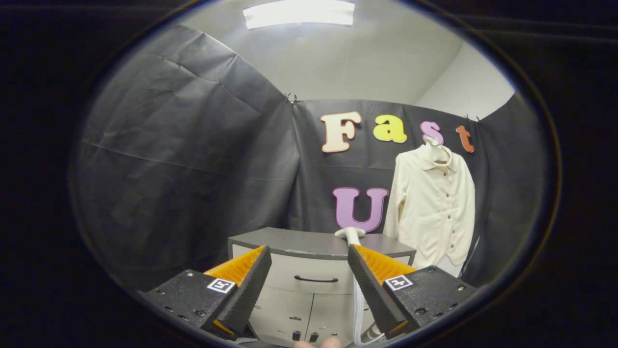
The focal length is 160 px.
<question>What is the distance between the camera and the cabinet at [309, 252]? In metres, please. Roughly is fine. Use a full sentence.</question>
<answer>Seen from the camera, the cabinet at [309, 252] lies at a depth of 0.35m.</answer>
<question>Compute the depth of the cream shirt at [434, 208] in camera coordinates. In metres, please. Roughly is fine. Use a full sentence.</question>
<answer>From where the picture was taken, the cream shirt at [434, 208] is about 0.45m away.</answer>
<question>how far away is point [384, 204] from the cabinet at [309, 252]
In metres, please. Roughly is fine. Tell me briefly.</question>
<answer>Straight-line distance, the cabinet at [309, 252] to point [384, 204]: 0.62m.</answer>
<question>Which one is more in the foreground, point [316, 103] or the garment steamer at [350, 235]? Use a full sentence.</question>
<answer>Of the two, point [316, 103] and the garment steamer at [350, 235], the one nearest the camera is the garment steamer at [350, 235].</answer>
